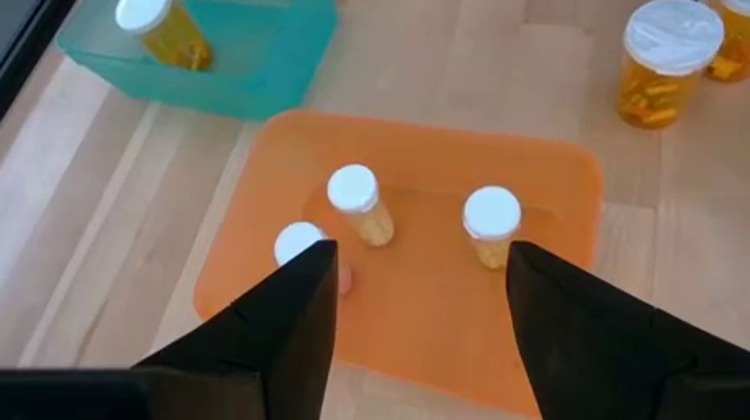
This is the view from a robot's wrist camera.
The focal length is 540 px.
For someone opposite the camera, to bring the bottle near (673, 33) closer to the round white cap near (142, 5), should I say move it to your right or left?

right

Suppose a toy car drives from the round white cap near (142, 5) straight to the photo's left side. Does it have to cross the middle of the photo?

no

